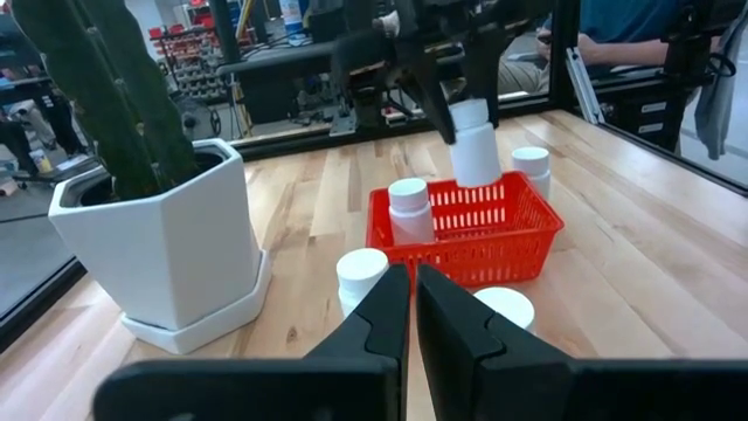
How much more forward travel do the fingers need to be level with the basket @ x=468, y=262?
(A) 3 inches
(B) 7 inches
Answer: B
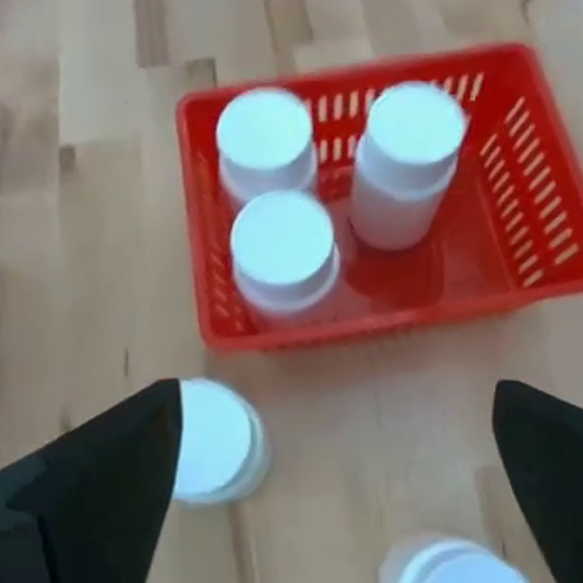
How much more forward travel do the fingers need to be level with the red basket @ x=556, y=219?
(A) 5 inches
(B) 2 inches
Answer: A
